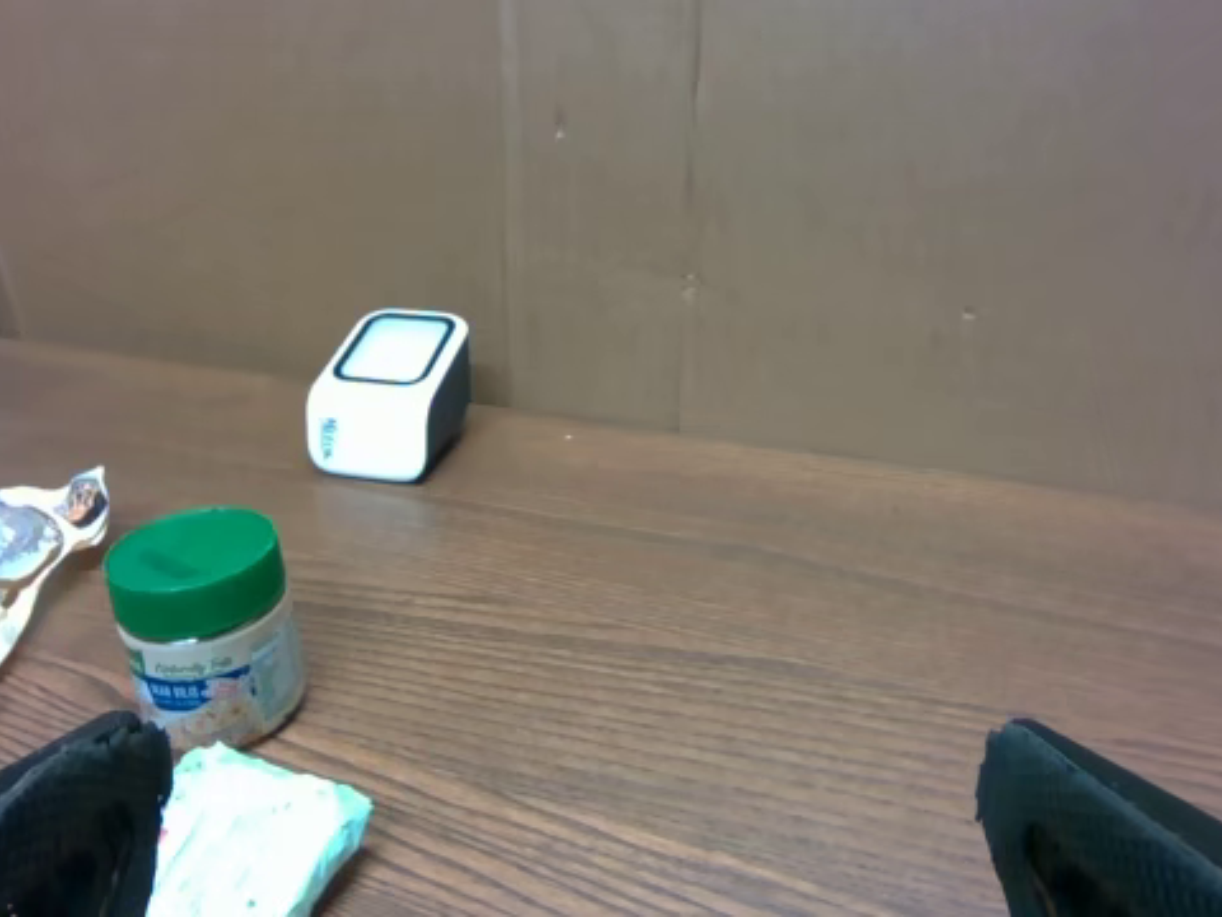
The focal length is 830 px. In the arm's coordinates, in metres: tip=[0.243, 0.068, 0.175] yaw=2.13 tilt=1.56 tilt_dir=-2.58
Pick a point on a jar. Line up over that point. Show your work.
Jar: at (194, 569)
Spot straight below the gripper: below the image
Gap right in the image: about -0.154 m
Gap up in the image: about 0.198 m
Image right, in the arm's axes = (cos(yaw), sin(yaw)) = (cos(2.13), sin(2.13)) = (-0.531, 0.848)
Image up, in the arm's axes = (-sin(yaw), cos(yaw)) = (-0.848, -0.531)
Move = gap right * image right + gap up * image up = -0.154 * (-0.531, 0.848) + 0.198 * (-0.848, -0.531) = (-0.086, -0.236) m
New position = tip + move = (0.243, 0.068) + (-0.086, -0.236) = (0.157, -0.168) m
Length of the move = sqrt((-0.086)^2 + (-0.236)^2) = 0.251 m
Lined up before moving (within 0.02 m)? 0.251 >= 0.02, so no
